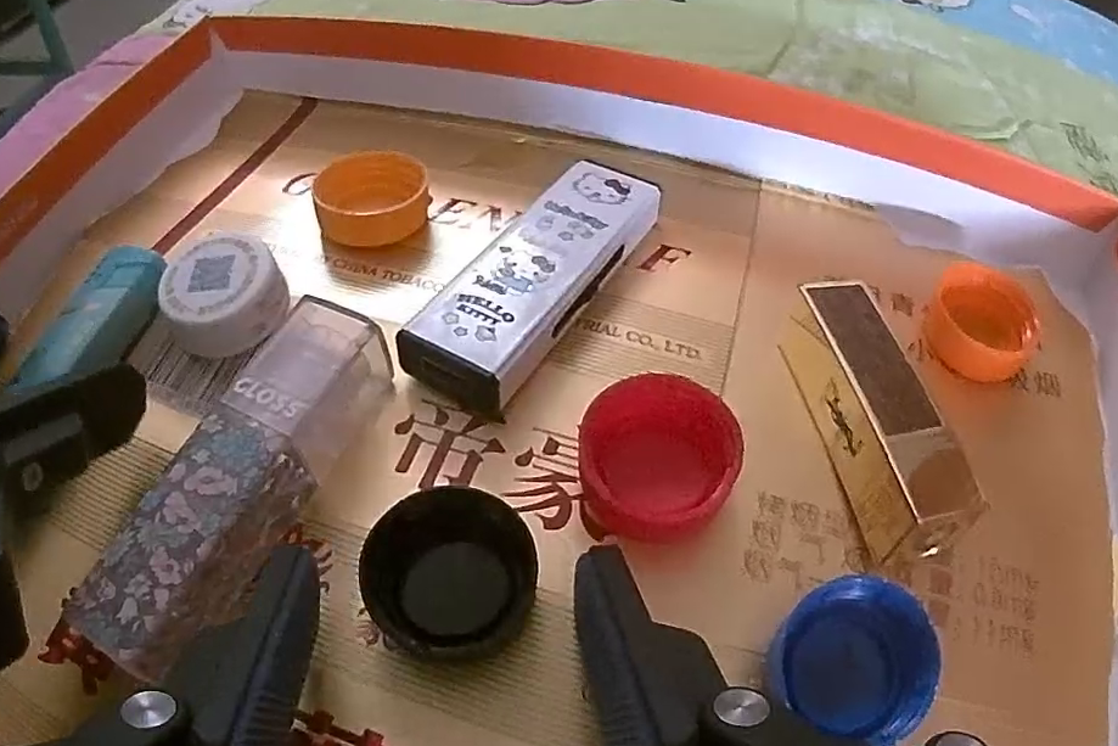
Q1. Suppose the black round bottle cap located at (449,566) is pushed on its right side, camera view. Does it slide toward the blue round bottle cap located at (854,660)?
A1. No.

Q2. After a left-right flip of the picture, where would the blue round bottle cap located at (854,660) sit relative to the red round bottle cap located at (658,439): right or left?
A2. Left.

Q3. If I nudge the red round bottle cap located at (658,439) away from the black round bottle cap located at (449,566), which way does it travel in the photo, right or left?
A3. Right.

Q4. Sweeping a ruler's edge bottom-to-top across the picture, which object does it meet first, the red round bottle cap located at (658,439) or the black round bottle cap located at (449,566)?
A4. The black round bottle cap.

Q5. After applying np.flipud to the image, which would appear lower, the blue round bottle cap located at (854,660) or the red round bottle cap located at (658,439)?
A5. The red round bottle cap.

